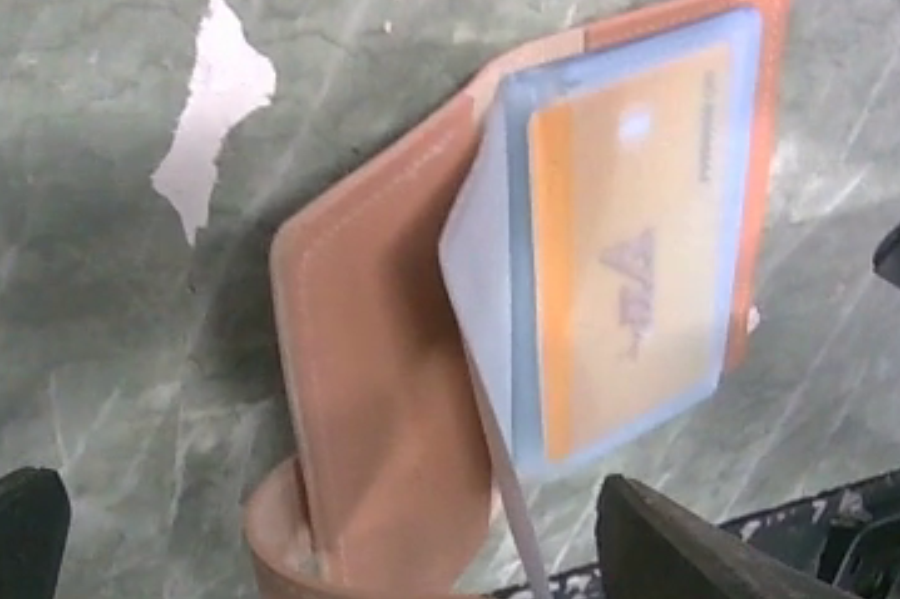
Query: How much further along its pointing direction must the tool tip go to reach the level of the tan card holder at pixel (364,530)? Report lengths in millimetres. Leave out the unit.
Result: 9
